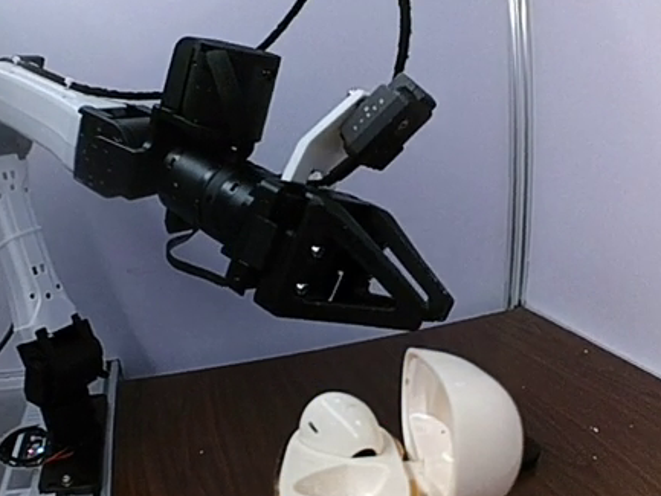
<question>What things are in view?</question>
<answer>A black and white robot arm with a gripper, black cables, an open white earbud case, a dark brown wood-look surface and pale walls are in view.</answer>
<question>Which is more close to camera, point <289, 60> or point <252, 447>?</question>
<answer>point <252, 447></answer>
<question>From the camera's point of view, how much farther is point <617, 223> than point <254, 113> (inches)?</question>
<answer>15.5 inches</answer>
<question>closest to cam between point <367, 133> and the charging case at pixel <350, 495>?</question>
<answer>the charging case at pixel <350, 495></answer>
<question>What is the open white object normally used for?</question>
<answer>It looks like an earbud case, which is used to store and charge wireless earbuds.</answer>
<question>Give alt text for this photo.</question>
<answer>A robot arm with a black gripper reaches above an open white earbud case on a dark brown table.</answer>
